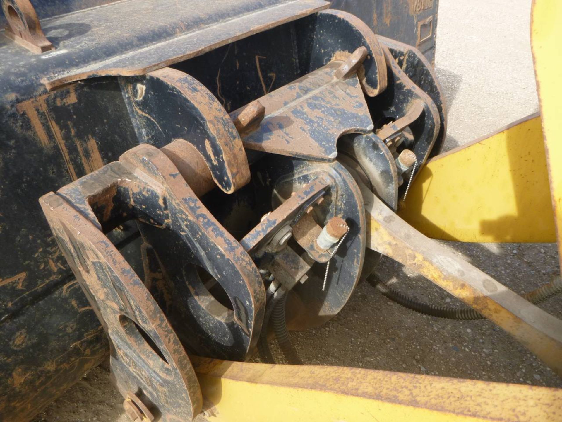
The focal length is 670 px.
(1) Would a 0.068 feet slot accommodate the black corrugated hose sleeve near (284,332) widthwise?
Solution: no
